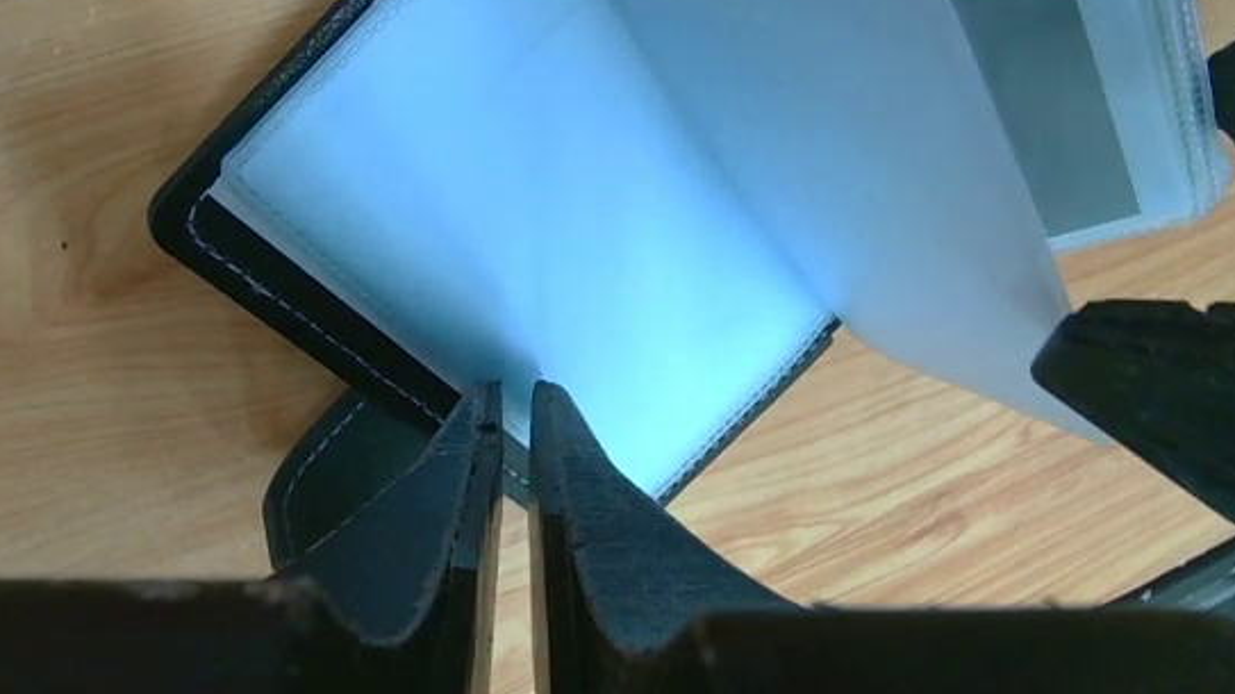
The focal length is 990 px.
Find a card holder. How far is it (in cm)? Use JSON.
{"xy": [508, 281], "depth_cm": 14.0}
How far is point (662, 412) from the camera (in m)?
0.16
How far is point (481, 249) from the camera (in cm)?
13.7
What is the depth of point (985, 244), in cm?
12.4
